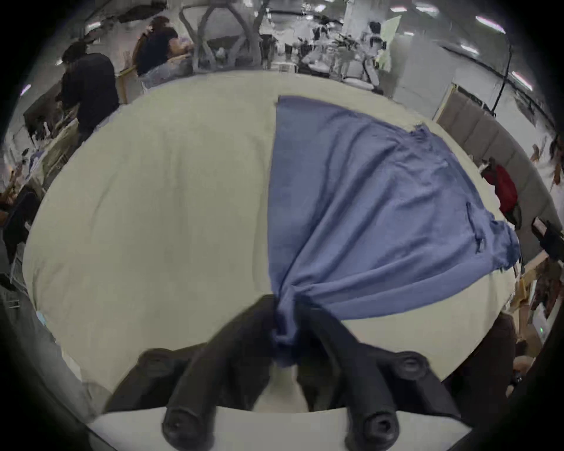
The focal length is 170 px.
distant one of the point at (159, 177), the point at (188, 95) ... the point at (188, 95)
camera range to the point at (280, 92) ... 0.378 meters
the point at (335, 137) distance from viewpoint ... 0.247 meters
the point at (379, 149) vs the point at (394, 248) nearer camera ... the point at (394, 248)
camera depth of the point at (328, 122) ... 0.275 meters
